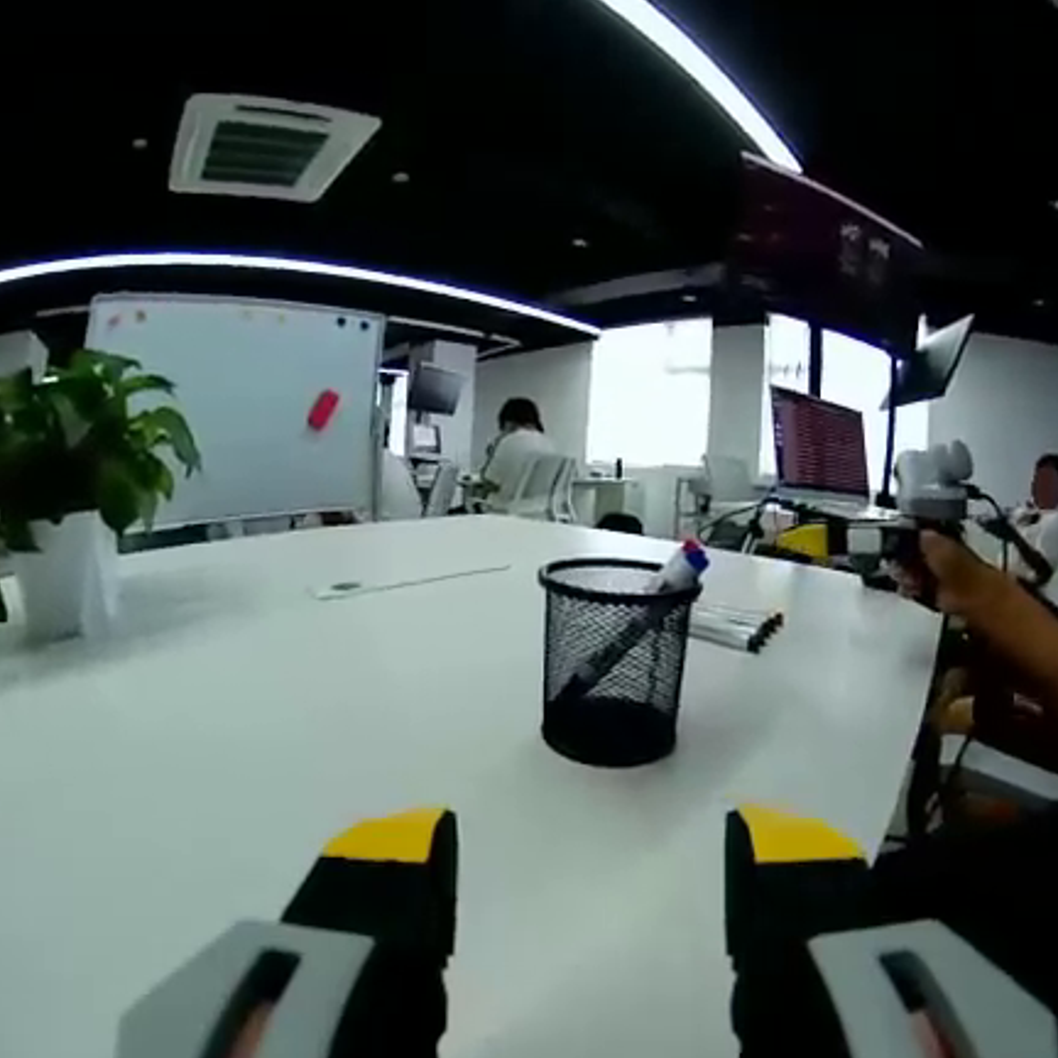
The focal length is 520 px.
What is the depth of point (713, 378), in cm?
475.3
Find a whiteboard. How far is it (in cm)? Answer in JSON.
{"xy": [253, 363], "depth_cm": 106.1}
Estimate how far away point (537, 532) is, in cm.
110.3
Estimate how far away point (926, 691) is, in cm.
36.2
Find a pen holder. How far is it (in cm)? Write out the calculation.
Position in the image: (618, 633)
Endpoints: (544, 662), (682, 662)
Size in the image = 682 - 544 = 138 px
Actual size ~ 7.3 cm
Depth = focal length * actual size / size in the image = 520 * 7.3 / 138 = 27.5 cm
